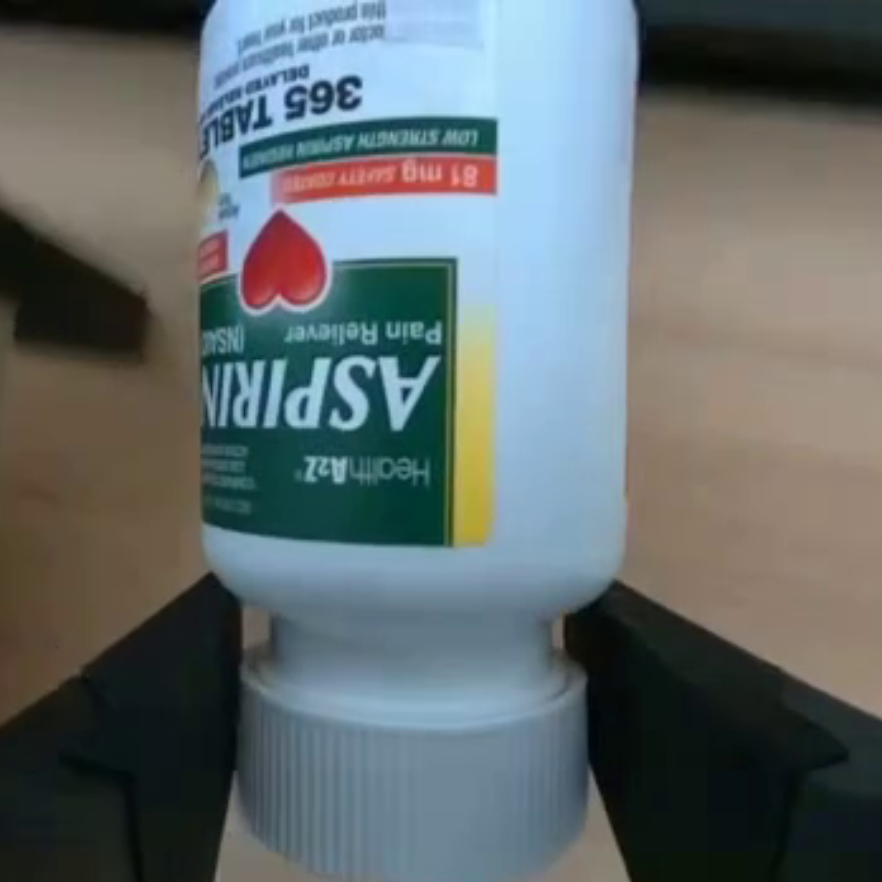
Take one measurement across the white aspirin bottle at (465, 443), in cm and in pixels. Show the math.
Physical size ≈ 4.5 cm
Edges: (203, 437), (624, 447)
Size in the image = √((624 - 203)² + (447 - 437)²) = 421 px
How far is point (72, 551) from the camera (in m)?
0.14
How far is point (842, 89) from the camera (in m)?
0.12
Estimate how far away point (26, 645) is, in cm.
13.6
